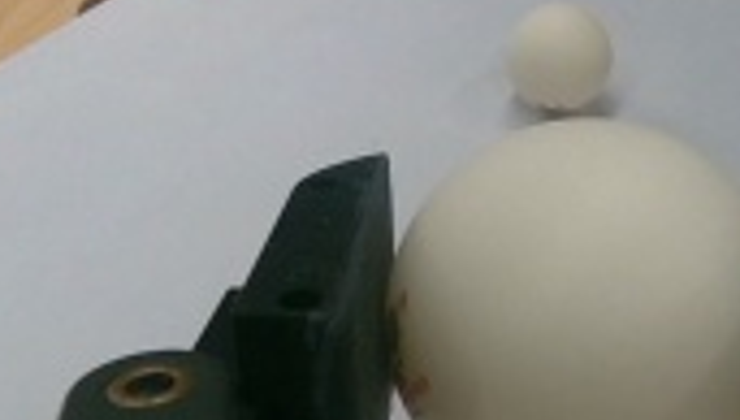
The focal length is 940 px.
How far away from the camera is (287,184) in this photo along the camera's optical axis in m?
0.346

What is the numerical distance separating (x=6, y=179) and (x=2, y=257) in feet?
0.132

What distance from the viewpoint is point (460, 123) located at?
364mm

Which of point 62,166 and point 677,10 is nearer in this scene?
point 62,166

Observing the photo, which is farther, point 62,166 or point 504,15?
point 504,15

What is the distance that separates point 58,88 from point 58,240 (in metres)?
0.087

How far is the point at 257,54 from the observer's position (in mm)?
405

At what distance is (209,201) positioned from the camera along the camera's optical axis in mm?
342

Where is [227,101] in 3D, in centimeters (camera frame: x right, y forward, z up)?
(-5.3, 38.4, 4.1)

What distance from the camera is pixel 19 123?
384 mm

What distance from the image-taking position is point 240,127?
37.1 centimetres

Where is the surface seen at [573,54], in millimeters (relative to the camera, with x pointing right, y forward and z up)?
(74, 339, 56)

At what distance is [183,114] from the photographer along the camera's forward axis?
380mm

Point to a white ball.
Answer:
(590, 335)

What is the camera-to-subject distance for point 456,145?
1.163ft

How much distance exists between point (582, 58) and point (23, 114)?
0.698 feet

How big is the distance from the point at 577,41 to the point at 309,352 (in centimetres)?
28.3

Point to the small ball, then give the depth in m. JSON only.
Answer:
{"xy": [560, 49], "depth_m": 0.339}
